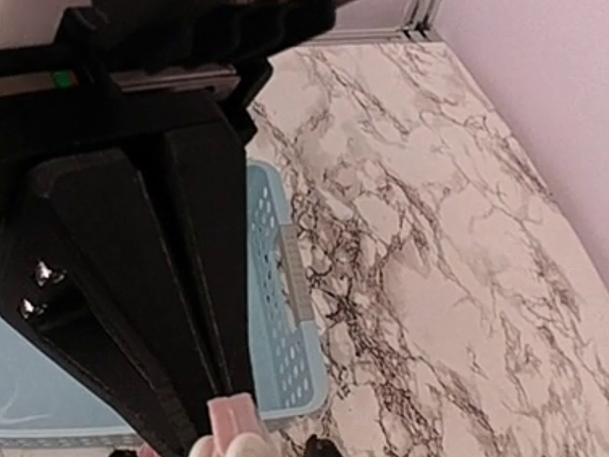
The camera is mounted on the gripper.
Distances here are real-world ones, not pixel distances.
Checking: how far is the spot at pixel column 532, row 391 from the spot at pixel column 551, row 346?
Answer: 0.06 metres.
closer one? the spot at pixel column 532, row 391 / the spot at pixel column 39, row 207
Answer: The spot at pixel column 39, row 207.
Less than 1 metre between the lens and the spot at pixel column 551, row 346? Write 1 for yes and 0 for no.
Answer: 1
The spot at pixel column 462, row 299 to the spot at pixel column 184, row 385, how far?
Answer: 0.46 metres.
